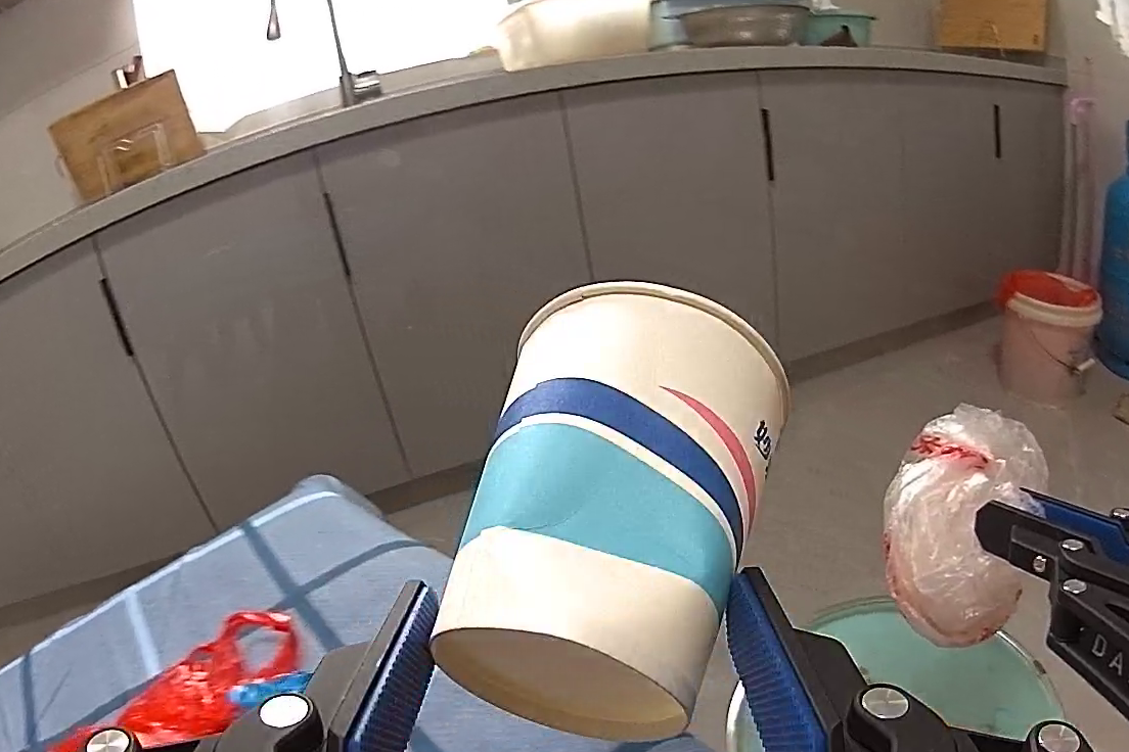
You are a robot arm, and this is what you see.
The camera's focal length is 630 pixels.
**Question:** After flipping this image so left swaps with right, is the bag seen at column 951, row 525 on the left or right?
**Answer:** left

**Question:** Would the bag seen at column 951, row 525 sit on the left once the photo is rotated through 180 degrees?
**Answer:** yes

